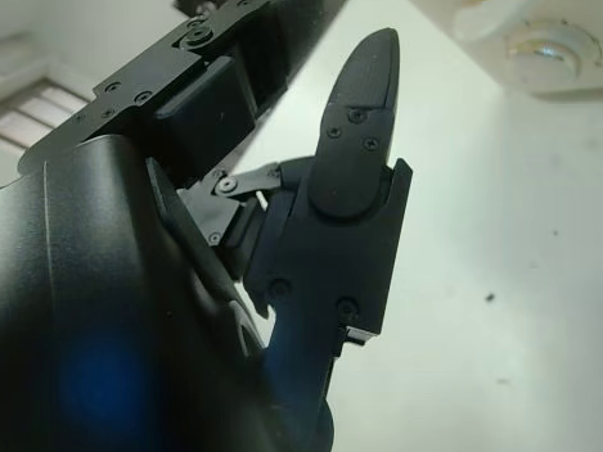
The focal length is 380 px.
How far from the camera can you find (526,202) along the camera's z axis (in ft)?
0.655

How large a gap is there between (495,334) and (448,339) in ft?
0.084

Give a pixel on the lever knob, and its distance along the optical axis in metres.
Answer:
[496, 10], 0.165 metres

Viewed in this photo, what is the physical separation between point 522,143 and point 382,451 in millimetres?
181

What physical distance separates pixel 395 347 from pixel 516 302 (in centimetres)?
7.4

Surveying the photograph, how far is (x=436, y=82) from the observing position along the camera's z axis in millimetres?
312

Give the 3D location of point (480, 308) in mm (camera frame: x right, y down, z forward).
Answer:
(87, 41, 194)

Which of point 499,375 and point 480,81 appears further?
point 480,81

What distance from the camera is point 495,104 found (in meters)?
0.250

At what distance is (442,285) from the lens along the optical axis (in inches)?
8.66

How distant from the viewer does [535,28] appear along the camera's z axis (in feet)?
0.539

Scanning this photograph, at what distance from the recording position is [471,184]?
237 millimetres

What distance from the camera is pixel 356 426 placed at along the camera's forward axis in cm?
22.5

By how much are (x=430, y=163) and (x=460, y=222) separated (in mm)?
62

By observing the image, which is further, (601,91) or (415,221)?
(415,221)

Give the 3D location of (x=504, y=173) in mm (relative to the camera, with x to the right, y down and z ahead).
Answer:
(110, -28, 219)

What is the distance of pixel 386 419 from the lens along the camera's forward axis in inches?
8.27
